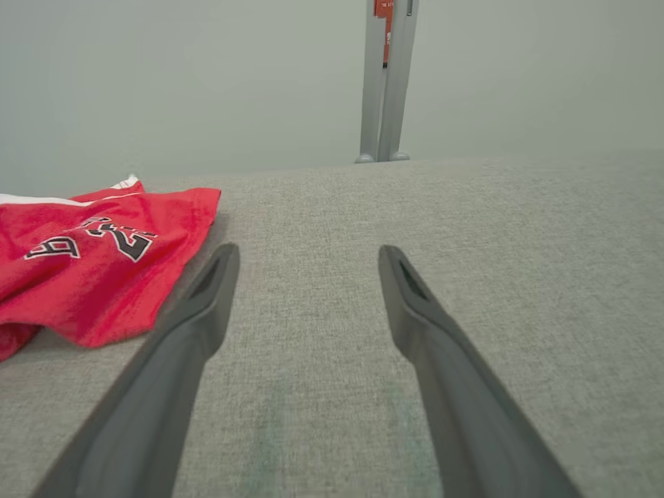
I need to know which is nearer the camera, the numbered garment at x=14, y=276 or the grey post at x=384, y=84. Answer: the numbered garment
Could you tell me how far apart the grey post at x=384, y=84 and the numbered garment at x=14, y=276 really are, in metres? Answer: 0.577 metres
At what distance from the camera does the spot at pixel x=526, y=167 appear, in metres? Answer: 0.314 metres
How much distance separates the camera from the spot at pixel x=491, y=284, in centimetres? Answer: 19.1 centimetres
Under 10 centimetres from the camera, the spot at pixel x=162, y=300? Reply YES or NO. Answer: NO
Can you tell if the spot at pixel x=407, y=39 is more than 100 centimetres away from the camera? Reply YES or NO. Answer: NO
